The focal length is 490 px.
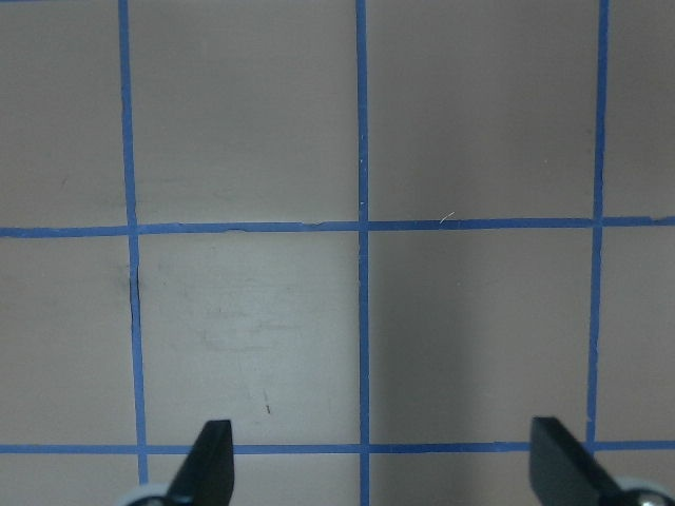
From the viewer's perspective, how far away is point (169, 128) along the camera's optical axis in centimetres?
50.1

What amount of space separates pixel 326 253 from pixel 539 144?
0.800 feet

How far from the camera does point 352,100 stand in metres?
0.496

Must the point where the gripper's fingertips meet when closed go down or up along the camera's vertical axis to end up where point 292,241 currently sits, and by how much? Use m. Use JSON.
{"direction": "up", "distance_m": 0.069}

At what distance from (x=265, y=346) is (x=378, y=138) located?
9.72 inches

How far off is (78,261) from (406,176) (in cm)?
35.5

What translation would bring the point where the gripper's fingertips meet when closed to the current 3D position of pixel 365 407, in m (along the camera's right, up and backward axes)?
(0.013, -0.107, -0.360)

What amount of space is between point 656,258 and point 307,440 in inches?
16.23

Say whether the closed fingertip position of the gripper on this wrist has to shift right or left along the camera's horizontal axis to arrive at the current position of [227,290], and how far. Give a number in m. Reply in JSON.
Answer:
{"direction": "left", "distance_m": 0.133}

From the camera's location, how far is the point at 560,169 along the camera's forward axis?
498mm

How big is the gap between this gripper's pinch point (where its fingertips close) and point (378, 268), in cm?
35.1

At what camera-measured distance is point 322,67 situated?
1.619 ft

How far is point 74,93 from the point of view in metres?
0.499

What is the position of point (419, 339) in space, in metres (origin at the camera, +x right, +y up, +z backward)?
(0.081, -0.093, -0.513)

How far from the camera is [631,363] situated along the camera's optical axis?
51.2 cm

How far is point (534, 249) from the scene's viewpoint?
504 millimetres

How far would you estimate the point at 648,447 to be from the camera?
519 mm

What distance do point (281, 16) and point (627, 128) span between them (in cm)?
36.8

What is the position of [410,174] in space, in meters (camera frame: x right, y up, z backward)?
(0.070, 0.080, -0.500)

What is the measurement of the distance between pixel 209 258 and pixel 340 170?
165 millimetres

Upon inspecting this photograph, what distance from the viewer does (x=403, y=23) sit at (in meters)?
0.489

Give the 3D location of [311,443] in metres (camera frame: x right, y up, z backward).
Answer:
(-0.033, -0.206, -0.524)
